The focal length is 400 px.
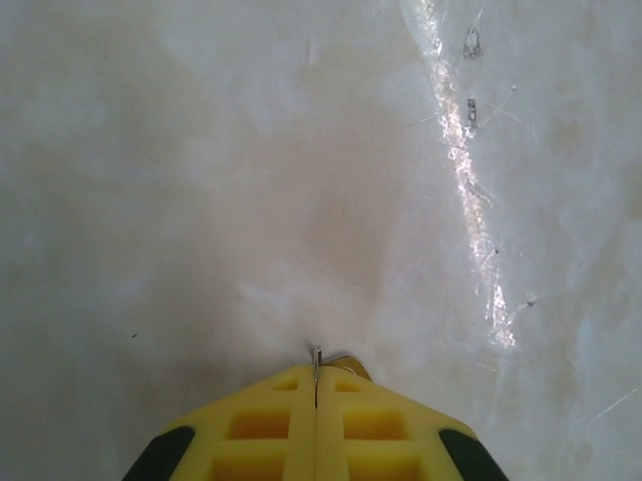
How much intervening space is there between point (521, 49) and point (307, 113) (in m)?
0.055

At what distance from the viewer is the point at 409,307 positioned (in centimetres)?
9.9

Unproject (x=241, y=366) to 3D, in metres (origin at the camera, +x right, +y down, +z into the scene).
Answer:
(-0.018, 0.030, 0.098)

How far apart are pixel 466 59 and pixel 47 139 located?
0.333 feet

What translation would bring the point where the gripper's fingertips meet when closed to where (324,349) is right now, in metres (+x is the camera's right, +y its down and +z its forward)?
(0.002, -0.008, 0.005)

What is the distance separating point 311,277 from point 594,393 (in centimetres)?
8.2

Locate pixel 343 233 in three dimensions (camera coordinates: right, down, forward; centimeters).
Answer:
(0.7, -0.2, 9.7)

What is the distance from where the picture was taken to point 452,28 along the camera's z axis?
0.094 m

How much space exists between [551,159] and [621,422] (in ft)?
0.239

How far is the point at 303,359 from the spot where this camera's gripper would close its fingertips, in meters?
0.008

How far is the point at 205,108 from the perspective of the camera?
93mm

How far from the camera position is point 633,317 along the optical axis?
4.04 inches

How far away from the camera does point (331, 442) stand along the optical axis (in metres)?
0.060

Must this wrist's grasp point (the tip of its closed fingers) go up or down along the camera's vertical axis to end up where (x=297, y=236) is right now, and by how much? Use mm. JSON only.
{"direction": "up", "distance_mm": 36}

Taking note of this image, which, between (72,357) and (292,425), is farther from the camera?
(72,357)

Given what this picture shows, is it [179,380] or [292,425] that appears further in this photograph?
[179,380]

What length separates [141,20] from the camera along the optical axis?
0.090m

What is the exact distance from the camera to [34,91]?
0.090 m

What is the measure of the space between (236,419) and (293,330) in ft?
0.101

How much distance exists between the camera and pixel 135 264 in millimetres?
94

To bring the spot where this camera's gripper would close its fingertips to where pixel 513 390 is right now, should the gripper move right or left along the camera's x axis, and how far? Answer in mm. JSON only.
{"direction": "right", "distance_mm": 51}

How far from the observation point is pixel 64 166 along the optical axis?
92mm

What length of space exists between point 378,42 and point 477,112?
0.030 m

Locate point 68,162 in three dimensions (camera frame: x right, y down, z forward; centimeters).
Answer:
(-5.8, -1.9, 9.2)

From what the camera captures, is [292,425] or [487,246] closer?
[292,425]
